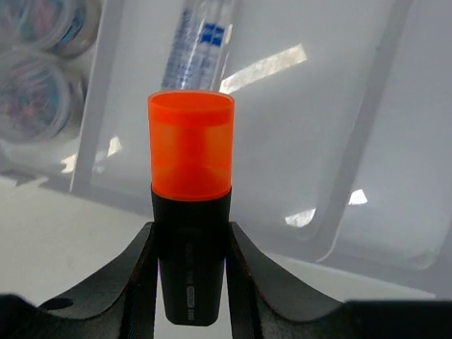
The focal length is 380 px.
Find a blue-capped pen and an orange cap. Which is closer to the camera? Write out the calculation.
Blue-capped pen: pixel (204, 21), depth ≈ 24.5 cm
Orange cap: pixel (189, 181), depth ≈ 11.5 cm
Depths: 11.5 < 24.5
Closer to the camera: orange cap
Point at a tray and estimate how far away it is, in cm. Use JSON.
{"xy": [420, 131], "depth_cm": 26.0}
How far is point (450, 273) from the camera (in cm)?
25.9
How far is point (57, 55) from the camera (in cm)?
25.7
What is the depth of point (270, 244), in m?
0.277
